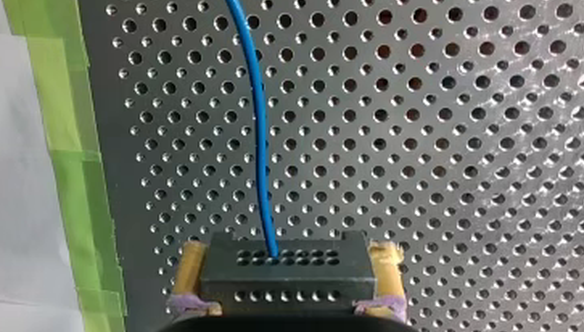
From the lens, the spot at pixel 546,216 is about 33.5 centimeters away.
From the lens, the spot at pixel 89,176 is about 35.9 centimeters away.
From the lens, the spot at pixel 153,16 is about 30.3 centimeters away.
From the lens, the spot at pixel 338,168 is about 33.6 centimeters away.
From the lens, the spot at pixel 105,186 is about 36.1 centimeters away.
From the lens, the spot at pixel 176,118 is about 33.7 centimeters away.
